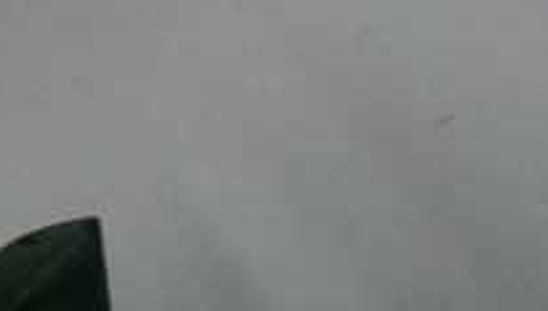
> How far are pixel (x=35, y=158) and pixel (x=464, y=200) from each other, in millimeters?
117 millimeters
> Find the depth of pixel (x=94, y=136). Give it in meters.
0.168 meters
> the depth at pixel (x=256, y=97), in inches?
6.6 inches
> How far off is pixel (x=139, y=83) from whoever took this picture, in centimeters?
17.5 centimeters
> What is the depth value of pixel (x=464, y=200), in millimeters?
143 millimeters
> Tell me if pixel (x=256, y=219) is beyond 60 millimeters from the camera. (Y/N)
Y
